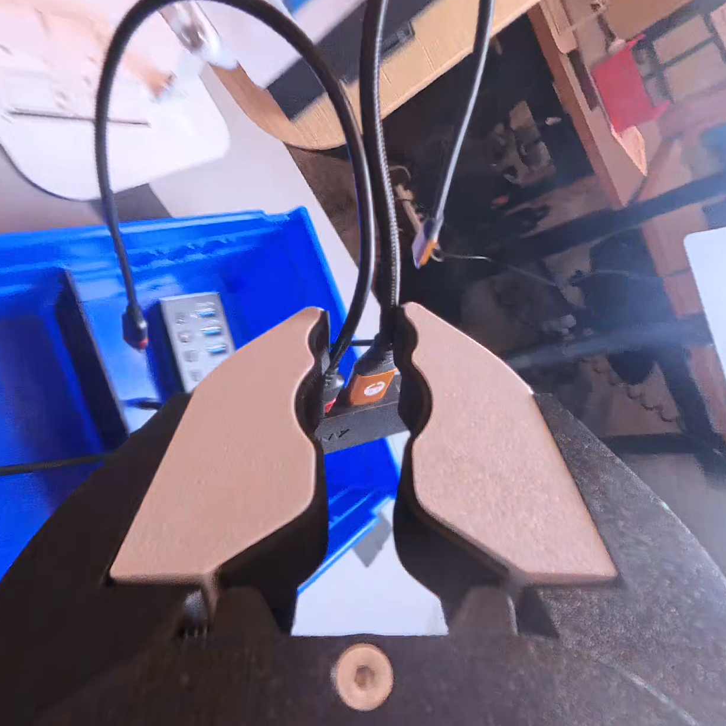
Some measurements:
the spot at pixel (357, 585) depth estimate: 42.0 cm.
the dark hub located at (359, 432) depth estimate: 17.3 cm.
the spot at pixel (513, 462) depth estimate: 8.0 cm.
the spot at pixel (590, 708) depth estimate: 4.9 cm.
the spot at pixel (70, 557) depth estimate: 6.6 cm.
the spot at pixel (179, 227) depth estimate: 25.3 cm.
